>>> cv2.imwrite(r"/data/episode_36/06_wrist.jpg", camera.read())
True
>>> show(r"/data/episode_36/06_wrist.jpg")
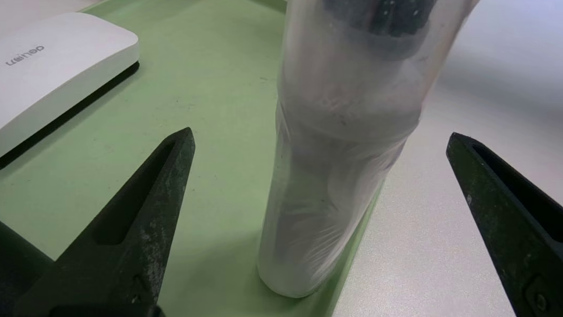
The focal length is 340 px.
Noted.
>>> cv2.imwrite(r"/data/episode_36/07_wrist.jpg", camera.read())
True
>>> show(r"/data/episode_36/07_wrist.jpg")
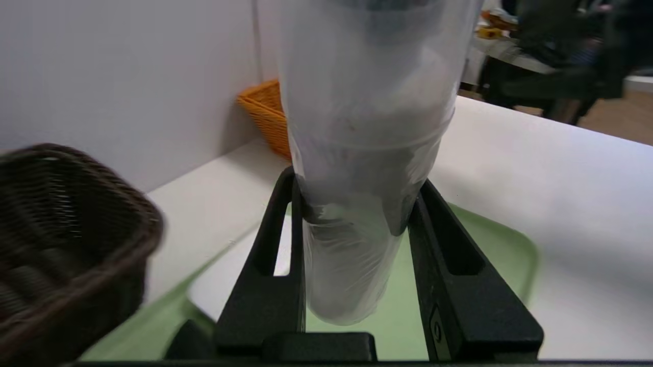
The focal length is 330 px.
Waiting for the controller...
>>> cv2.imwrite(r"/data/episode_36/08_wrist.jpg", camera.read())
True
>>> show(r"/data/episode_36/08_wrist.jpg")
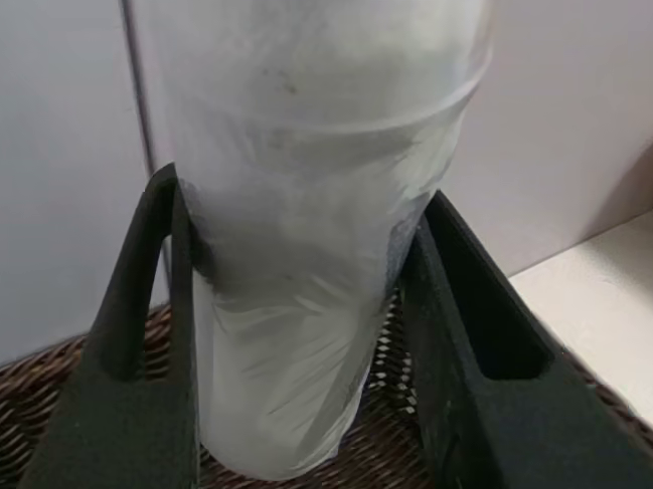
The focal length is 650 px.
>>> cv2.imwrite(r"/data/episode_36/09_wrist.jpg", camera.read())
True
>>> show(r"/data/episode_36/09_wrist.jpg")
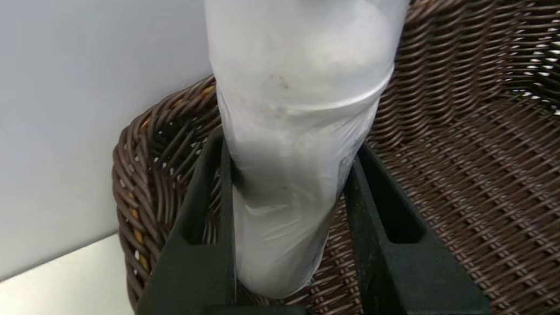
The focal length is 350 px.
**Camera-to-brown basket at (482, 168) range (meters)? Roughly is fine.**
roughly 0.23 metres

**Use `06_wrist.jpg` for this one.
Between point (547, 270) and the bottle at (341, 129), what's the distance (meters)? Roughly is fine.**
roughly 0.05 metres

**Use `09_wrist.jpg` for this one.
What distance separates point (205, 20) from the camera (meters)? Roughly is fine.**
roughly 0.16 metres

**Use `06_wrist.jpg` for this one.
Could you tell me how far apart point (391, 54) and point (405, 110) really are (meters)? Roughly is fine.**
roughly 0.02 metres

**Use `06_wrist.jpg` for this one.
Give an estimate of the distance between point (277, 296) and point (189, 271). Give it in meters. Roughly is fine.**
roughly 0.04 metres

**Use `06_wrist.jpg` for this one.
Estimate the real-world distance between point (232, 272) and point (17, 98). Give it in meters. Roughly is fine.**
roughly 0.15 metres

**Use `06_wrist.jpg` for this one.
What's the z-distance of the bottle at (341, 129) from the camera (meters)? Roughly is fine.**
roughly 0.09 metres

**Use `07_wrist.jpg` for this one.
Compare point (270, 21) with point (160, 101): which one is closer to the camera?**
point (160, 101)

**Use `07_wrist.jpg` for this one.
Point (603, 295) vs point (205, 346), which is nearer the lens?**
point (205, 346)

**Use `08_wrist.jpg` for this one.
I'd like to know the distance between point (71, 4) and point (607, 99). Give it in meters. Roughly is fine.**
roughly 0.33 metres

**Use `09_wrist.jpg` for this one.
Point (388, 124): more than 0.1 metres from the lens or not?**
yes

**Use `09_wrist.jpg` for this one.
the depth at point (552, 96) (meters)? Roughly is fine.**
roughly 0.25 metres

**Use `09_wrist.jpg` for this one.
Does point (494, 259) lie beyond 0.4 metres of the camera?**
no

